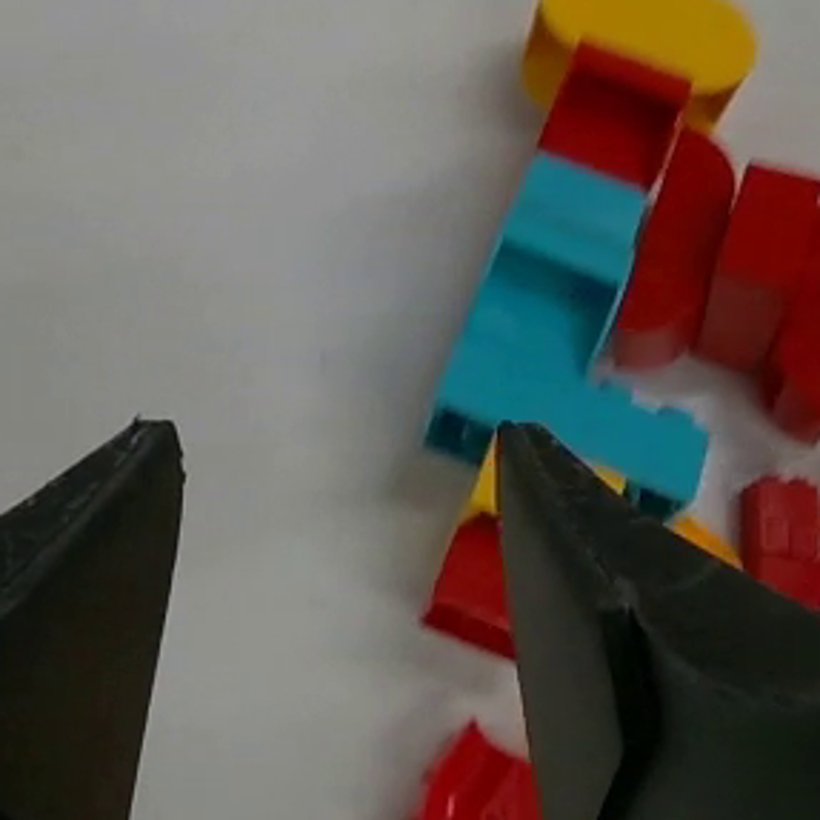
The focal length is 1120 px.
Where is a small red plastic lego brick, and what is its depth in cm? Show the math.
Pixel: (687, 221)
Opposite edges: (645, 367), (709, 139)
Size in pixels = √((709 - 645)² + (367 - 139)²) = 237 px
Actual size ≈ 6.3 cm
Depth = focal length × actual size / size in pixels = 1120 × 6.3 / 237 = 29.8 cm
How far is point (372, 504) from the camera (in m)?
0.312
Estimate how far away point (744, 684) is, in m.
0.063
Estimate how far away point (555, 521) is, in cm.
10.4
